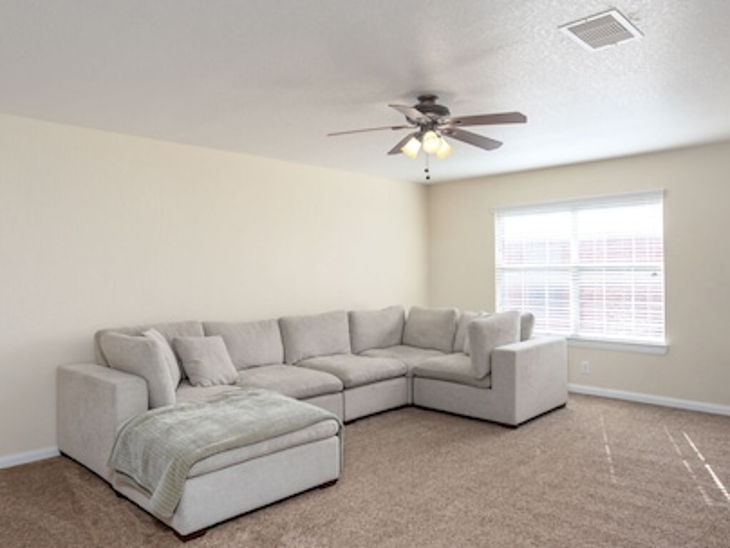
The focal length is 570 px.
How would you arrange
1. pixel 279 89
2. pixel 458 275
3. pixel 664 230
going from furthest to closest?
pixel 458 275
pixel 664 230
pixel 279 89

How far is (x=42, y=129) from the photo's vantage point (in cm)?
414

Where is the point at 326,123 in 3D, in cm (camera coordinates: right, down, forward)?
(-29, -113, 427)

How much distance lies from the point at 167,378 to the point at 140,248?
1450 millimetres

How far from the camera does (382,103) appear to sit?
12.4 ft

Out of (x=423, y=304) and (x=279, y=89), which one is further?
(x=423, y=304)

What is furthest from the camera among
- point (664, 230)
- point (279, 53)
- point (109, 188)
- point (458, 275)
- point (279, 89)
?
point (458, 275)

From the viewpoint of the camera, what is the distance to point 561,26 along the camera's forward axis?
264 centimetres

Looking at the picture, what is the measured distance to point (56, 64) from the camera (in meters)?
3.05

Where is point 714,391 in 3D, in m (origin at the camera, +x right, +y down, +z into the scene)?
(3.16, 1.06, 5.15)

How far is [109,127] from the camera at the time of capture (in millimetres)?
4339

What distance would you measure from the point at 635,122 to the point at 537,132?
0.72 metres

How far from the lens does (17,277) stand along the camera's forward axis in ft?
13.1

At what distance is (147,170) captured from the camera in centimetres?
470

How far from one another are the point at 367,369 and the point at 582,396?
93.9 inches

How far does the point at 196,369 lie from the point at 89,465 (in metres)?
0.93

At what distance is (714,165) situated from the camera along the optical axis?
16.8 ft

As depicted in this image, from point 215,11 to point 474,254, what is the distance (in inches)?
198

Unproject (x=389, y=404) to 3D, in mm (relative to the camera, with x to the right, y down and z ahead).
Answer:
(225, 1205, 5268)

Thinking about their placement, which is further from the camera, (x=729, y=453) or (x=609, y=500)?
(x=729, y=453)

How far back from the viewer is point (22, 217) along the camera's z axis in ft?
13.2

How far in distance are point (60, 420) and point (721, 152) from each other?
19.3ft

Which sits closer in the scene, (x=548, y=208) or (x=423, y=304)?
(x=548, y=208)
